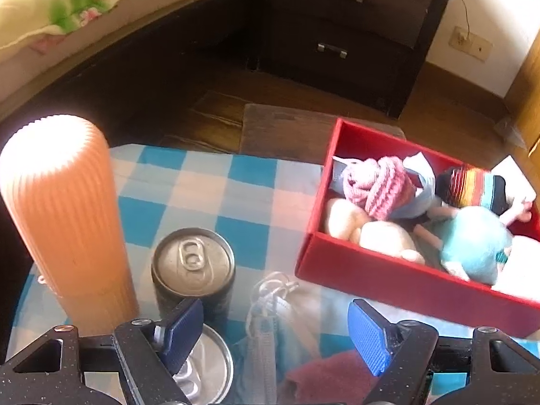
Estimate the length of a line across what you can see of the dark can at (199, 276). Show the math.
Physical size ≈ 5.3 cm
Endpoints: (151, 268), (233, 283)
Size in pixels = sqrt((233 - 151)^2 + (283 - 268)^2) = 83 px
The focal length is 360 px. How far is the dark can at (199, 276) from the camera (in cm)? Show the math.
Depth = focal length * physical size / size in pixels = 360 * 5.3 / 83 = 23.0 cm
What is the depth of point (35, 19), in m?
0.289
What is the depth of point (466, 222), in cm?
31.3
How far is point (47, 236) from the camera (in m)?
0.146
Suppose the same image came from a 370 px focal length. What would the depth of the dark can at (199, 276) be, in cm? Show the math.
Depth = focal length * physical size / size in pixels = 370 * 5.3 / 83 = 23.6 cm
